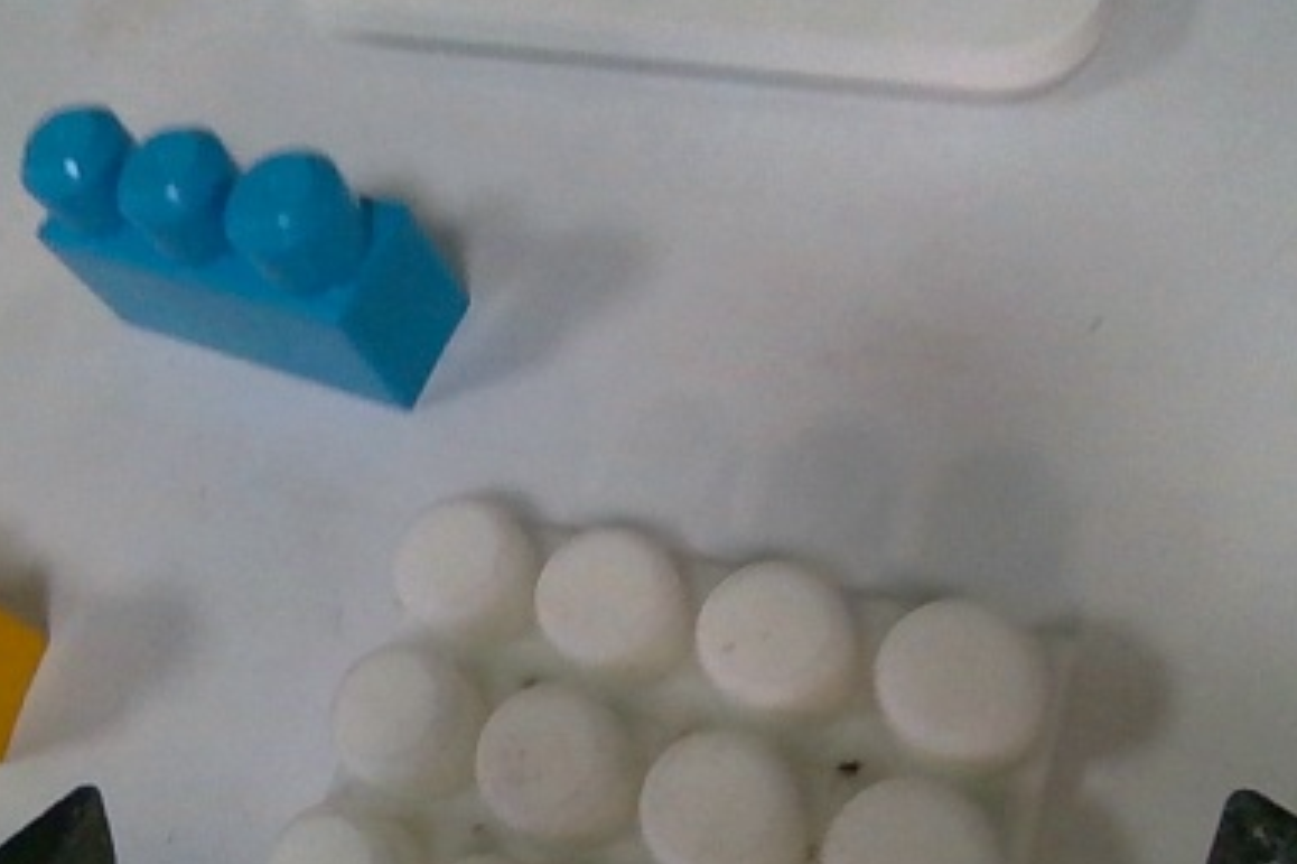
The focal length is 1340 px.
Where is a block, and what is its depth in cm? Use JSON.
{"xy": [263, 263], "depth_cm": 26.9}
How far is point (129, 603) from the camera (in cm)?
31.4
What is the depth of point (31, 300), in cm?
37.1
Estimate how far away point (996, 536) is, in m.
0.251
